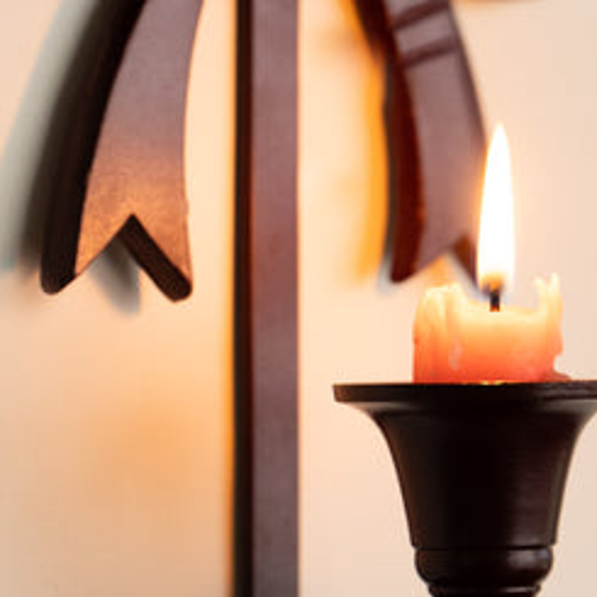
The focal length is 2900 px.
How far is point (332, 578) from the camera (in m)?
0.492
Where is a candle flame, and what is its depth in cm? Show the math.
Location: (498, 220)
Endpoints: (495, 296), (500, 125)
Apparent size = √((500 − 495)² + (296 − 125)²) = 171 px
Physical size ≈ 2.6 cm
Distance from the camera = focal length × physical size ÷ apparent size = 2900 × 2.6 ÷ 171 = 44.1 cm
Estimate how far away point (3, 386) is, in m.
0.449
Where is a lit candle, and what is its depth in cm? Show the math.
Location: (491, 322)
Endpoints: (481, 381), (503, 130)
Apparent size = √((503 − 481)² + (381 − 130)²) = 252 px
Physical size ≈ 3.7 cm
Distance from the camera = focal length × physical size ÷ apparent size = 2900 × 3.7 ÷ 252 = 42.6 cm
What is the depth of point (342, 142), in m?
0.487
